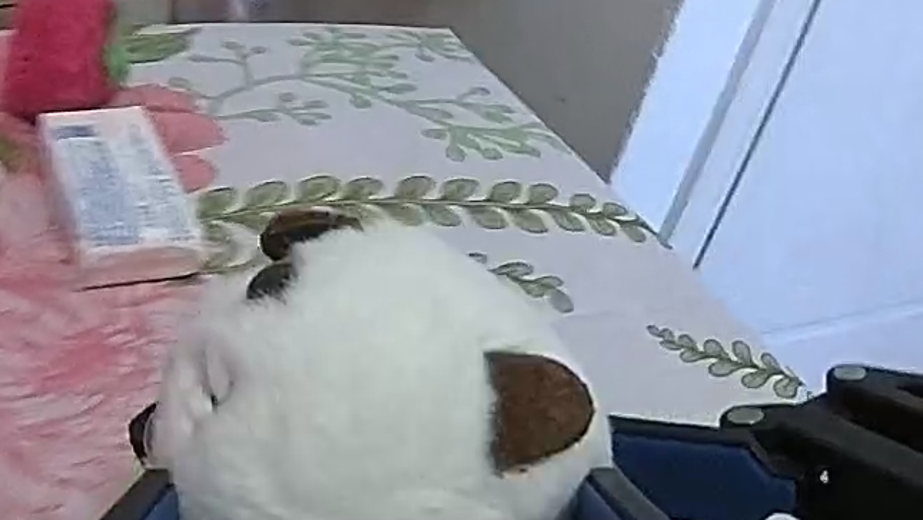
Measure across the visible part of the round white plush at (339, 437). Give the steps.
Real span ≈ 6.5 cm
Edge pixels: (154, 429), (610, 451)
Apparent span = sqrt((610 - 154)^2 + (451 - 429)^2) = 457 px
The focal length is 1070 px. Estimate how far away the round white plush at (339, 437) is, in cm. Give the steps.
Distance from the camera = focal length * real span / apparent span = 1070 * 6.5 / 457 = 15.2 cm
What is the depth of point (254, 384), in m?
0.14
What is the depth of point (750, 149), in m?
0.90
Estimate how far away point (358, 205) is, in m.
0.41
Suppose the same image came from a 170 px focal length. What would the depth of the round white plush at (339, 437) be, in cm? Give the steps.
Distance from the camera = focal length * real span / apparent span = 170 * 6.5 / 457 = 2.4 cm
